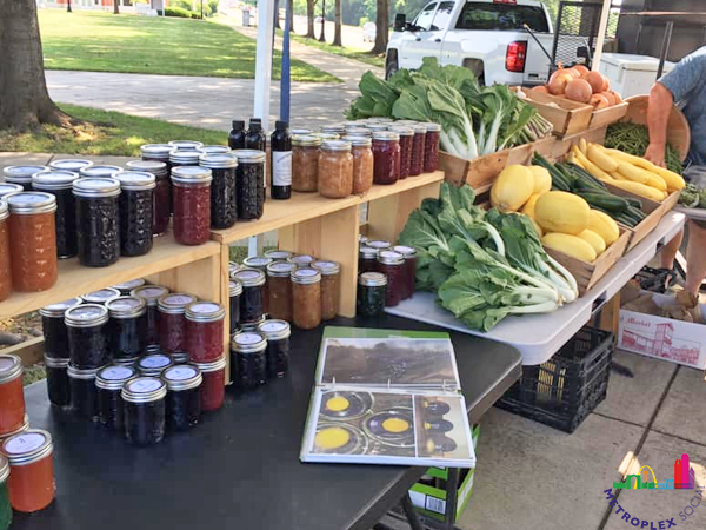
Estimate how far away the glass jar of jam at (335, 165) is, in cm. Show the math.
Edges: (335, 139), (335, 198)
Physical span ~ 20.5 cm
Apparent span = 198 - 139 = 59 px
Focal length ~ 690 px
Depth = focal length * physical span / apparent span = 690 * 20.5 / 59 = 239.7 cm
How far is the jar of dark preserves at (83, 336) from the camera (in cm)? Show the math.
Edges: (86, 303), (86, 369)
Physical span ~ 17.5 cm
Apparent span = 369 - 303 = 66 px
Depth = focal length * physical span / apparent span = 690 * 17.5 / 66 = 183.0 cm
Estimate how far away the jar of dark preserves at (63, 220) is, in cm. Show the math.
Edges: (61, 170), (59, 258)
Physical span ~ 20.6 cm
Apparent span = sqrt((61 - 59)**2 + (258 - 170)**2) = 88 px
Depth = focal length * physical span / apparent span = 690 * 20.6 / 88 = 161.5 cm
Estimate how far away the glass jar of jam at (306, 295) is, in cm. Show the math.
Edges: (306, 268), (306, 329)
Physical span ~ 22.4 cm
Apparent span = 329 - 268 = 61 px
Depth = focal length * physical span / apparent span = 690 * 22.4 / 61 = 253.4 cm
